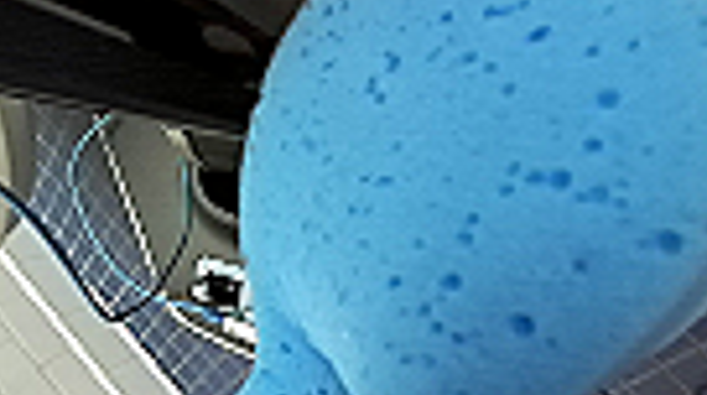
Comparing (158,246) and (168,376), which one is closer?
(158,246)

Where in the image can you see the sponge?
[496,184]

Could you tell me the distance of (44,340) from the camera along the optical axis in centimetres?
87.0

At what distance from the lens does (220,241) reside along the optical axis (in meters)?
0.429

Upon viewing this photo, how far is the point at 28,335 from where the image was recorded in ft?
2.820

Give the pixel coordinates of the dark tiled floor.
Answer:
(699,382)

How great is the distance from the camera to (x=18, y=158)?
17.55 inches

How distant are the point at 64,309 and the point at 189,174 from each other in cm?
73.8

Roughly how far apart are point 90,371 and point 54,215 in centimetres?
34.5

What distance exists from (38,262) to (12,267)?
0.050m

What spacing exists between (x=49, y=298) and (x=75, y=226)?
0.551 ft

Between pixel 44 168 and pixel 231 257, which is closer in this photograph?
pixel 231 257

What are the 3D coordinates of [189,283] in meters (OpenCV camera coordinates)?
(-0.166, 0.087, 0.447)

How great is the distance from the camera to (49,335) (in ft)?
2.901

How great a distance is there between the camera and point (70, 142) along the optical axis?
0.869 meters

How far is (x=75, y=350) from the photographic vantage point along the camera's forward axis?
2.938 ft

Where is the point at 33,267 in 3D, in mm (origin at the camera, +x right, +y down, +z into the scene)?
(-703, 154, 944)

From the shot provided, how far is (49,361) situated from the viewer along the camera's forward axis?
85.5cm
